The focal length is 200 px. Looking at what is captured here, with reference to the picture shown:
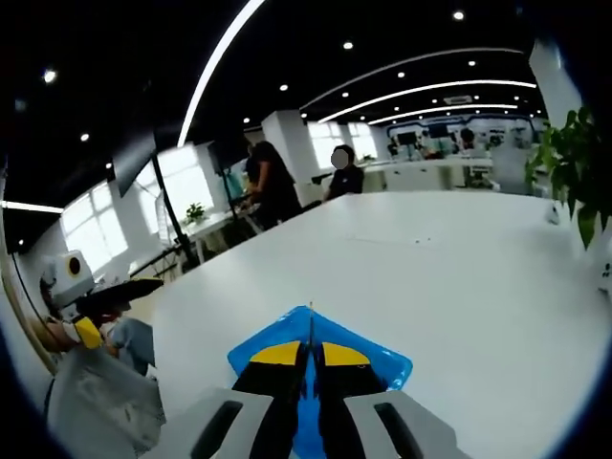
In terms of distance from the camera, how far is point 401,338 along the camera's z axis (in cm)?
21.9

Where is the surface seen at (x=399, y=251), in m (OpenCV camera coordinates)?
(0.204, 0.013, 0.423)

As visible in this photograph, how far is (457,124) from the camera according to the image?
11.059 ft

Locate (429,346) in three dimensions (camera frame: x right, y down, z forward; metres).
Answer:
(0.146, 0.122, 0.189)

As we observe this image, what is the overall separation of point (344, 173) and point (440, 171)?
4.180 feet

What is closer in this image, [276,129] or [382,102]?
[276,129]

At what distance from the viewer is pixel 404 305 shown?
0.889ft

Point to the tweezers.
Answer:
(311, 337)

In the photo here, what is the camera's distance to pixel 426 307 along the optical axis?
0.25 metres

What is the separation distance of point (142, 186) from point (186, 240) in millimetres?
3383

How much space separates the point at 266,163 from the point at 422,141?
4.33 m

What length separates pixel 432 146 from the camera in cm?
386.6

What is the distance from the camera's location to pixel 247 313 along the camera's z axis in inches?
14.34

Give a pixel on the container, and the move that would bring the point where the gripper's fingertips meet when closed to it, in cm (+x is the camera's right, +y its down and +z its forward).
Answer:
(387,363), offset (6.9, 4.8, 2.8)

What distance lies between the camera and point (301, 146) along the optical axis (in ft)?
12.54

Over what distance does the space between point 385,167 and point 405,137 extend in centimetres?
272.5

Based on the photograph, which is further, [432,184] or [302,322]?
[432,184]

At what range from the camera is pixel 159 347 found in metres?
0.30

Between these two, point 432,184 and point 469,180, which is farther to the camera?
point 469,180
